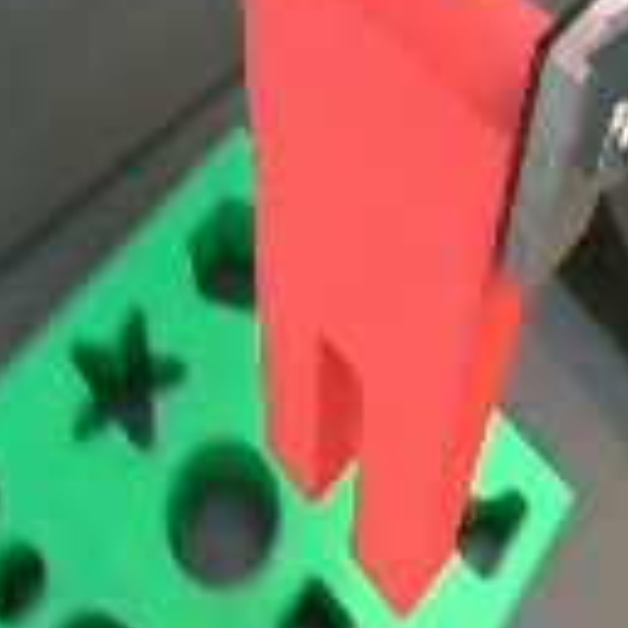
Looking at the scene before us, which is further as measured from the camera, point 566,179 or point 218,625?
point 218,625

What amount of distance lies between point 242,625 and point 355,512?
131 mm

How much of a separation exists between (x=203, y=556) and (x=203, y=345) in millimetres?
81

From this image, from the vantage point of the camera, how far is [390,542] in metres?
0.222

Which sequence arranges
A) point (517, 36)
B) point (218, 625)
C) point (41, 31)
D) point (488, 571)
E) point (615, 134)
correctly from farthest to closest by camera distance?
point (41, 31) → point (488, 571) → point (218, 625) → point (517, 36) → point (615, 134)

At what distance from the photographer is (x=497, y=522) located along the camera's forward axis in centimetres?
40.4

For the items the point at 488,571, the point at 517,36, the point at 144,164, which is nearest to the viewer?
the point at 517,36

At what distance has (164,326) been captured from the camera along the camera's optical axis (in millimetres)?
386

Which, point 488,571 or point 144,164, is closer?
point 488,571

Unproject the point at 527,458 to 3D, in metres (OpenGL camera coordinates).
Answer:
(0.105, -0.053, -0.375)

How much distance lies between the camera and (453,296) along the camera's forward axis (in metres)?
0.144

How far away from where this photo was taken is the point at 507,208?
12.5cm

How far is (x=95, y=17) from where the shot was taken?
1.459 feet

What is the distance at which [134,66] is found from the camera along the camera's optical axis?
46.2 cm

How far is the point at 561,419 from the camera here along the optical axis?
0.439 m

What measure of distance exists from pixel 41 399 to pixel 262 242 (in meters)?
0.212

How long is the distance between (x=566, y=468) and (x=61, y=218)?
1.021 ft

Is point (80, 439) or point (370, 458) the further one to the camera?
point (80, 439)

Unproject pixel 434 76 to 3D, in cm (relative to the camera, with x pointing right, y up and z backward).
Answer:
(1.9, 2.9, -12.1)

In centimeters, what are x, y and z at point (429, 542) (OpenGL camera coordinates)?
(3.2, -4.6, -21.1)

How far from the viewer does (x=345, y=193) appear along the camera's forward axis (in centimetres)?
15.6

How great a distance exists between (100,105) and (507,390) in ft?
0.886

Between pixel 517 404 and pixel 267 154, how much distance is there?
303mm
